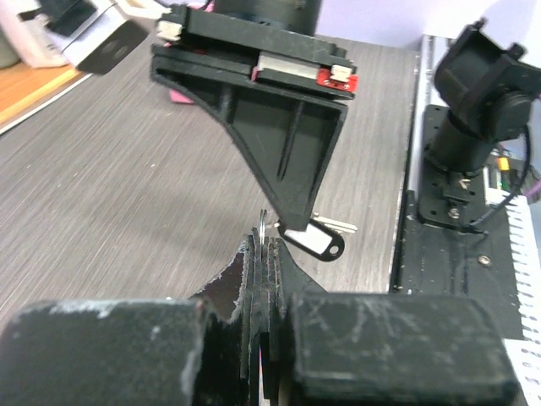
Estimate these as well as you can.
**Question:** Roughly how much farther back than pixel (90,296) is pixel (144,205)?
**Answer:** ~0.061 m.

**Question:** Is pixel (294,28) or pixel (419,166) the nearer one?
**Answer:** Pixel (294,28).

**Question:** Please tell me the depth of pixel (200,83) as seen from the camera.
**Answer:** ~0.170 m.

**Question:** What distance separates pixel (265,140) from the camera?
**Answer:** ~0.184 m.

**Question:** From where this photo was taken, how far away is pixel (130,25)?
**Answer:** ~0.174 m.

